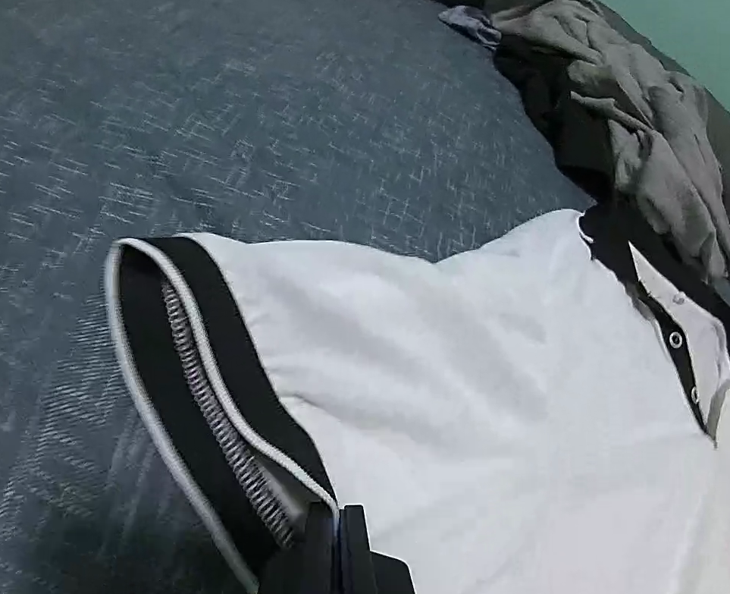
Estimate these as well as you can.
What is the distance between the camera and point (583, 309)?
About 257 mm
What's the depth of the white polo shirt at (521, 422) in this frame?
About 192 mm
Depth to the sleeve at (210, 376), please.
About 130 mm
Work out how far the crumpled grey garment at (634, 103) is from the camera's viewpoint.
About 404 mm
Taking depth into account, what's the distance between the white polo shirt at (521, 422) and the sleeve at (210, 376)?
About 134 mm
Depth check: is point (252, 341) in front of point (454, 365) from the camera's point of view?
Yes
